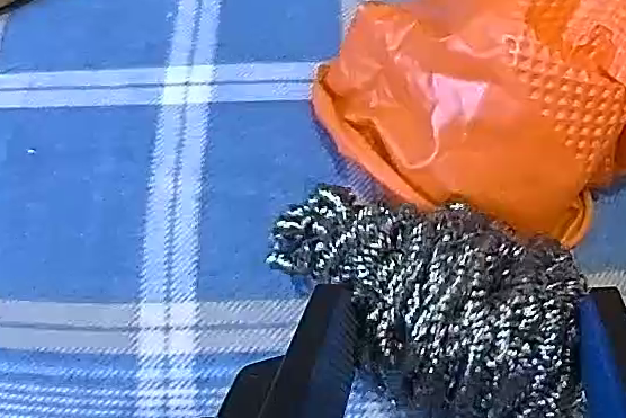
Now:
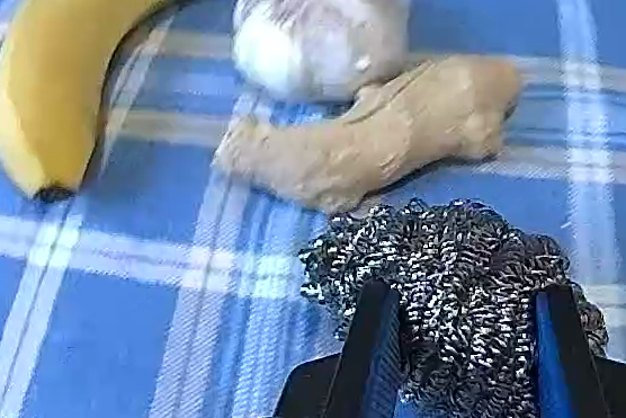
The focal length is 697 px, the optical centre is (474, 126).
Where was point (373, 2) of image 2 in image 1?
out of view
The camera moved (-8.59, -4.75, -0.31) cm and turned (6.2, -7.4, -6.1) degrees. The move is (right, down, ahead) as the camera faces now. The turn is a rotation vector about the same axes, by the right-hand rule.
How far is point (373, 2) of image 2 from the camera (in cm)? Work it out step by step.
Same point in image 1: out of view, so can't triangulate
Depth ~ 20.6 cm
